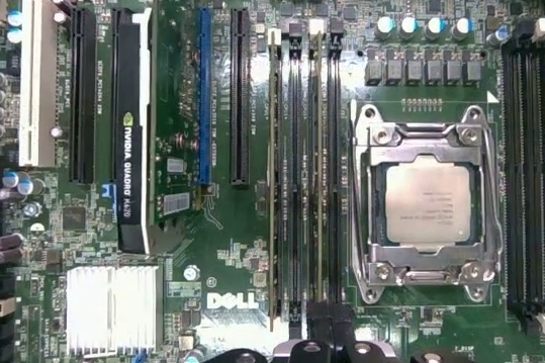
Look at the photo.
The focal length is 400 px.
* **the CPU width (real):** 4.4cm
* **depth reading for the CPU:** 20.3cm
